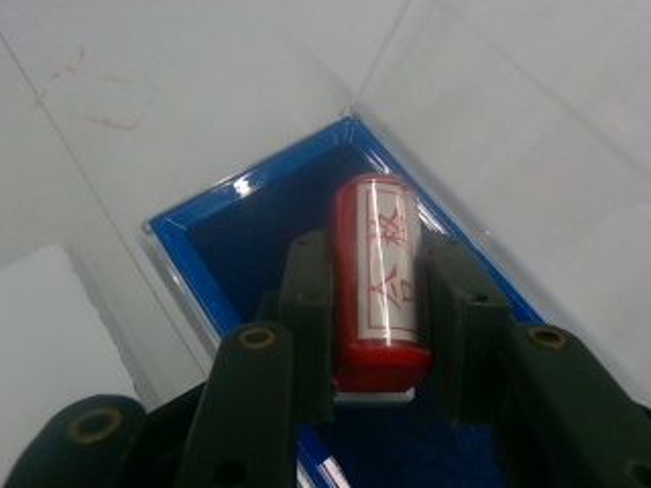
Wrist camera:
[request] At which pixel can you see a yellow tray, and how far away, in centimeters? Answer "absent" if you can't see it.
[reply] absent
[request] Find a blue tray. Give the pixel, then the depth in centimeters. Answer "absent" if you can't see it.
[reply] <208, 253>, 13.8 cm
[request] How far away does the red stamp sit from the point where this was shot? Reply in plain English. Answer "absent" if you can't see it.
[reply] The distance from the camera to the red stamp is 8.9 cm.
